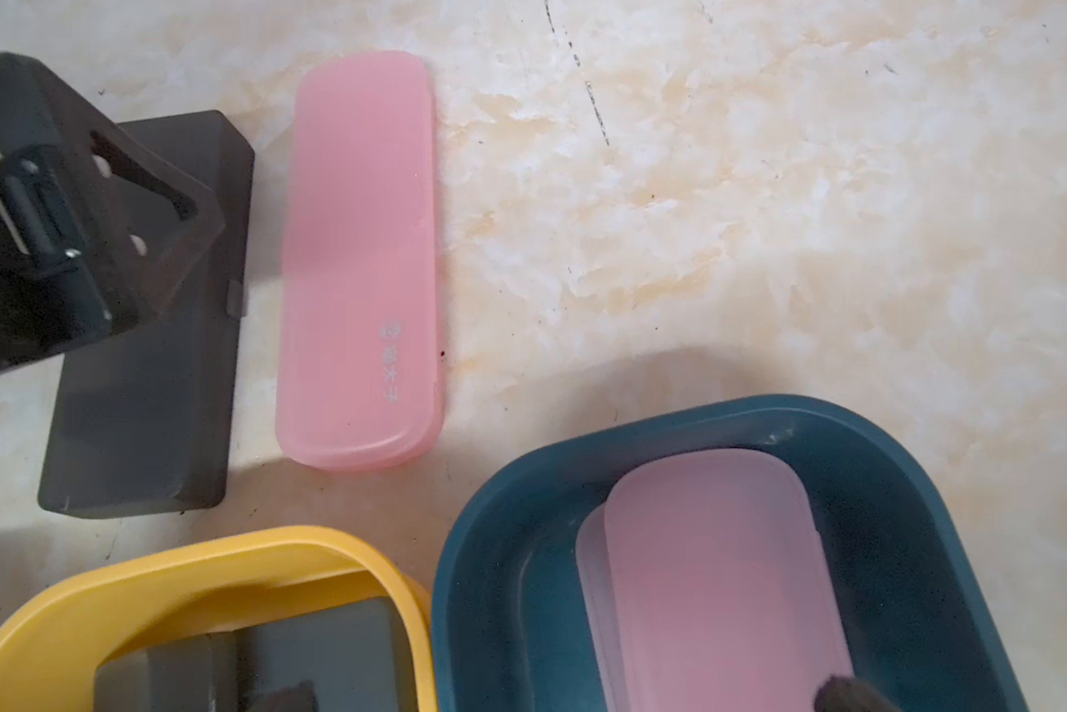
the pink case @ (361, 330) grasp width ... 81 mm
